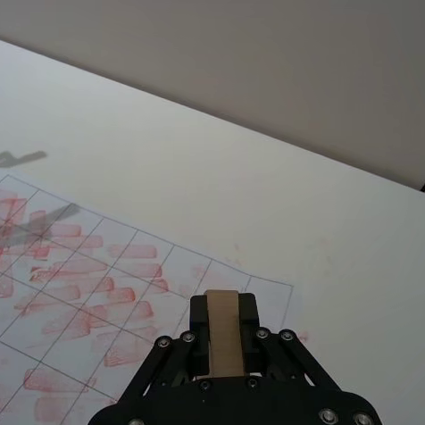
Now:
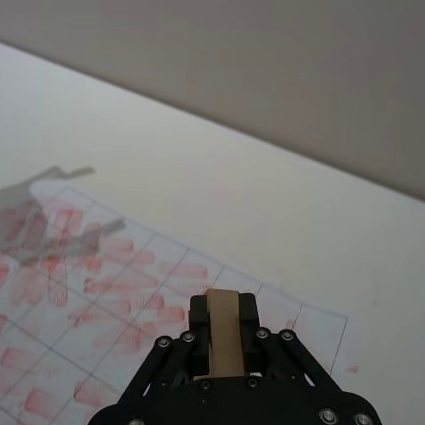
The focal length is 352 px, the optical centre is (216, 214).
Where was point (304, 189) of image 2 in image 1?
[254, 165]
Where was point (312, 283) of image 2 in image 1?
[262, 256]
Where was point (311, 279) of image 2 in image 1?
[260, 252]
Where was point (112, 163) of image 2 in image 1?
[57, 149]
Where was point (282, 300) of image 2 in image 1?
[232, 274]
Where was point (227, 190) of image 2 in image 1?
[176, 170]
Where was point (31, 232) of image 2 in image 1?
out of view
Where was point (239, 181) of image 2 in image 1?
[189, 160]
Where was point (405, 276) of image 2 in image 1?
[351, 243]
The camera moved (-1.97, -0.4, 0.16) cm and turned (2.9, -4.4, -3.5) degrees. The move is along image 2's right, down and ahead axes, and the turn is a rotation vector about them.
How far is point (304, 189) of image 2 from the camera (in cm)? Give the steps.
Match in image 1: (254, 165)
Lens distortion: small
Corrected for the turn = (254, 165) rotated by (-2.9, 4.4, 3.5) degrees = (284, 186)
Parallax in x = 284 - 304 = -20 px
Pixels from centre = 284 - 216 = 68 px
Depth = (focal length * move right - pixels from centre * move ahead) / parallax = (352 * (-1.97) - 68 * 0.16) / (-20) = (-693.44 - 10.88) / (-20) = -704.32 / (-20) = 35.2 cm
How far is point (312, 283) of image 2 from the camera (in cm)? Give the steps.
Match in image 1: (262, 256)
Lens distortion: small
Corrected for the turn = (262, 256) rotated by (-2.9, 4.4, 3.5) degrees = (287, 278)
Parallax in x = 287 - 312 = -25 px
Pixels from centre = 287 - 216 = 71 px
Depth = (focal length * move right - pixels from centre * move ahead) / parallax = (352 * (-1.97) - 71 * 0.16) / (-25) = (-693.44 - 11.36) / (-25) = -704.8 / (-25) = 28.2 cm
